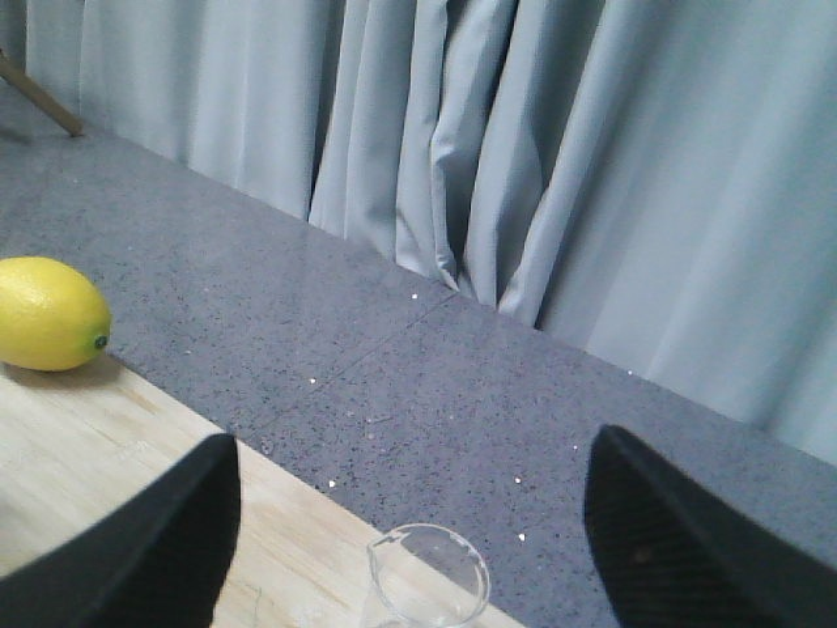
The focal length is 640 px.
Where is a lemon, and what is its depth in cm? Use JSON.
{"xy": [54, 313], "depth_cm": 36.7}
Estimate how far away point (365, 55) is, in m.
0.610
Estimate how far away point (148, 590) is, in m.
0.079
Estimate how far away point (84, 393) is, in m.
0.388
